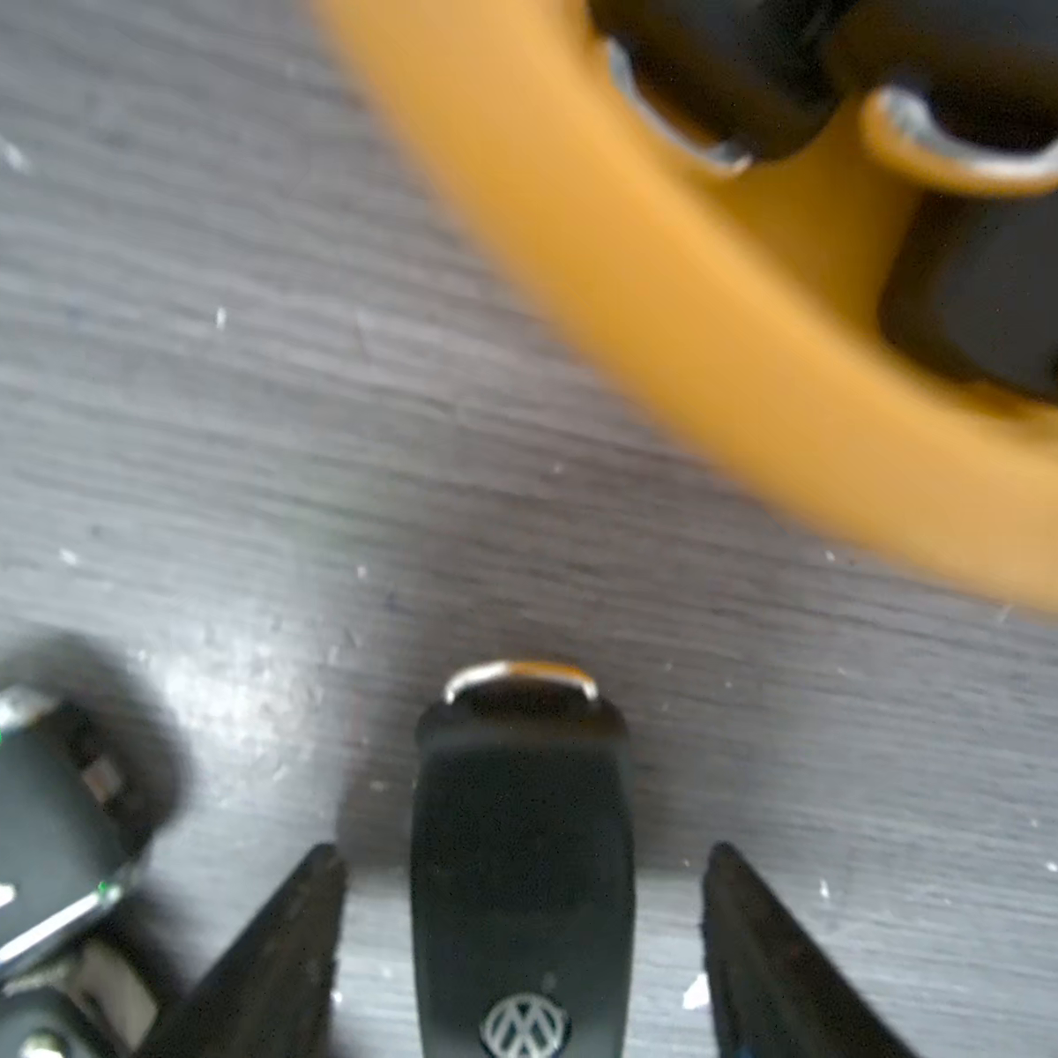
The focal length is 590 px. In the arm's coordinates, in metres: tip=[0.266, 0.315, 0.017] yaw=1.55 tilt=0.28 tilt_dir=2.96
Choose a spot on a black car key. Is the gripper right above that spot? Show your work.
Black car key: pixel (521, 809)
Going straight down, the gripper lands at: (543, 870)
Offset right in the picture ≈ -0.003 m
Offset up in the picture ≈ 0.019 m
Picture right, in the arm's axes = (cos(yaw), sin(yaw)) = (cos(1.55), sin(1.55)) = (0.021, 1.000)
Picture up, in the arm's axes = (-sin(yaw), cos(yaw)) = (-1.000, 0.021)
Move = offset right × picture right + offset up × picture up = -0.003 × (0.021, 1.000) + 0.019 × (-1.000, 0.021) = (-0.019, -0.003) m
Goal = tip + move = (0.266, 0.315) + (-0.019, -0.003) = (0.247, 0.312) m
Length of the move = √((-0.019)² + (-0.003)²) = 0.019 m
Lined up (within 0.02 m)? 0.019 < 0.02, so yes
